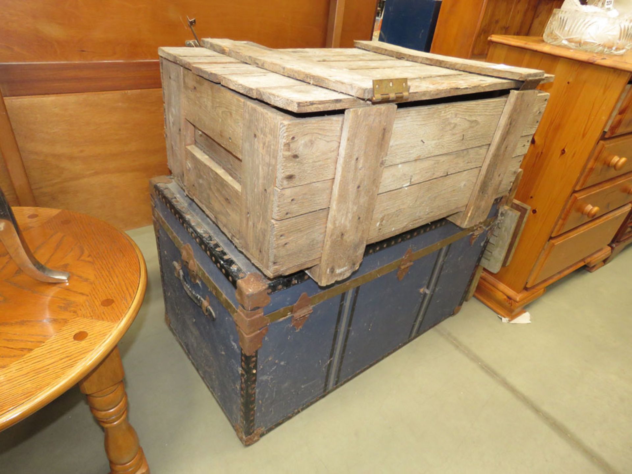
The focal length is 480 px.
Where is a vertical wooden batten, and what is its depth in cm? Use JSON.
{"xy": [355, 189], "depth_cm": 97.0}
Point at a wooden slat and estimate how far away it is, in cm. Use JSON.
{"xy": [394, 179], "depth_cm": 106.2}
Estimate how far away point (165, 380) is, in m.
1.512
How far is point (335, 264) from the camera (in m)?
1.061
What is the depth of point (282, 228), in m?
0.937
